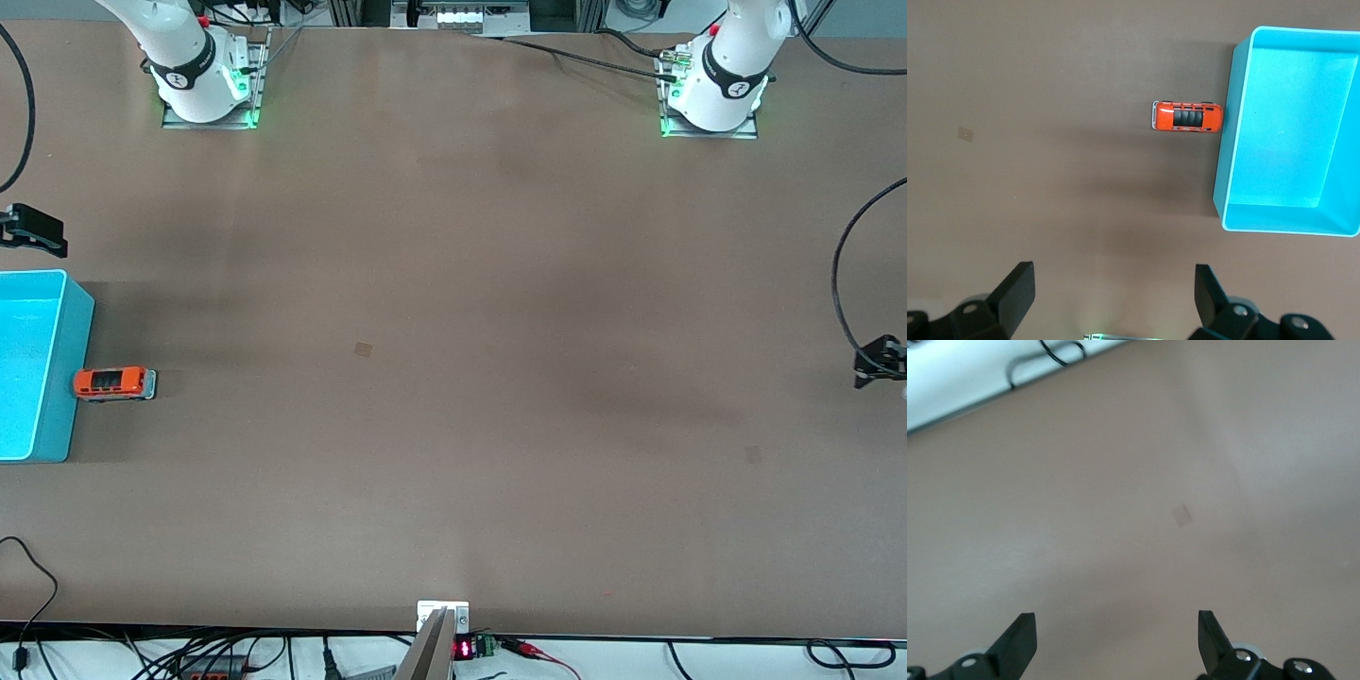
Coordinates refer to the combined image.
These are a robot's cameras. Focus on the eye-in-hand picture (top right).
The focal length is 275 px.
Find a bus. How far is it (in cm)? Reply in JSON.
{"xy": [1188, 117], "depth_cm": 46.4}
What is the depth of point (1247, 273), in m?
0.612
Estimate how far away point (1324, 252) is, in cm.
59.5
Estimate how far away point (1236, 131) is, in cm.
42.5
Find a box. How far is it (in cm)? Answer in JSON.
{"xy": [1229, 142], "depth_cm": 46.3}
